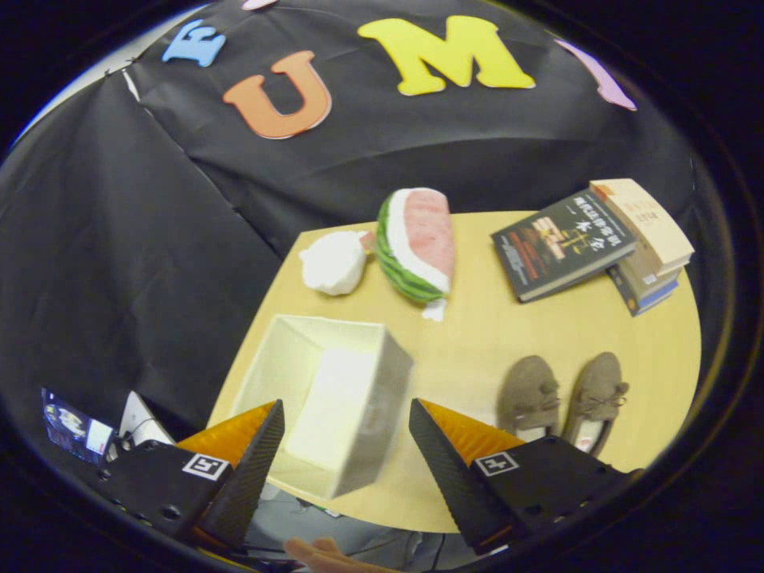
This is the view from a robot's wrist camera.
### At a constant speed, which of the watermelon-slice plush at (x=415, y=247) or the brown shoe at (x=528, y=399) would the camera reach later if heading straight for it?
The watermelon-slice plush

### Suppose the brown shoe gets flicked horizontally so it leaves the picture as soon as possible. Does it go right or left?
Right

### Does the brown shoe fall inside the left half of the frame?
No

